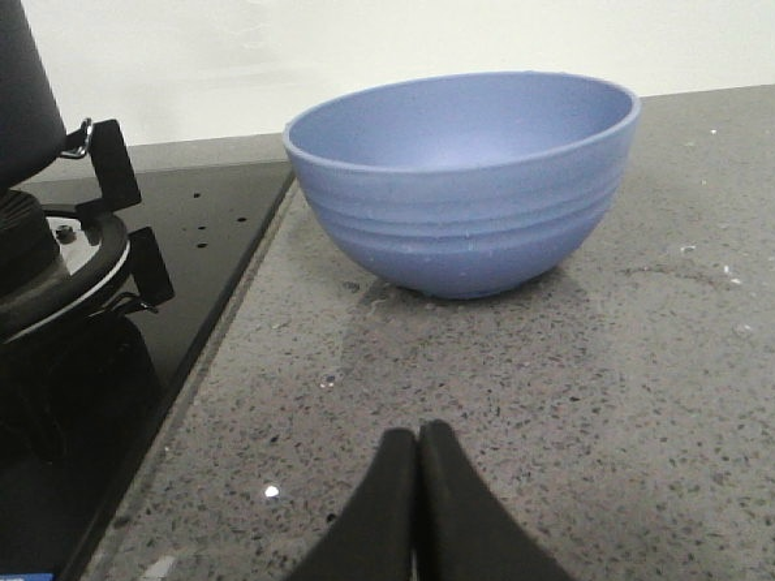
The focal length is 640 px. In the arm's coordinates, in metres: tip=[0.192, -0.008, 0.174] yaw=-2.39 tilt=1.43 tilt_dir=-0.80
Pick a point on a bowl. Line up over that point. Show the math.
Bowl: pixel (463, 181)
Going straight down, the gripper lands: below the picture
Offset right in the picture ~ 0.017 m
Offset up in the picture ~ 0.119 m
Picture right, in the arm's axes = (cos(yaw), sin(yaw)) = (cos(-2.39), sin(-2.39)) = (-0.731, -0.683)
Picture up, in the arm's axes = (-sin(yaw), cos(yaw)) = (0.683, -0.731)
Move = offset right * picture right + offset up * picture up = 0.017 * (-0.731, -0.683) + 0.119 * (0.683, -0.731) = (0.069, -0.099) m
Target = tip + move = (0.192, -0.008) + (0.069, -0.099) = (0.261, -0.107) m
Length of the move = sqrt(0.069**2 + (-0.099)**2) = 0.121 m
Lined up before the move (within 0.02 m)? 0.121 >= 0.02, so no
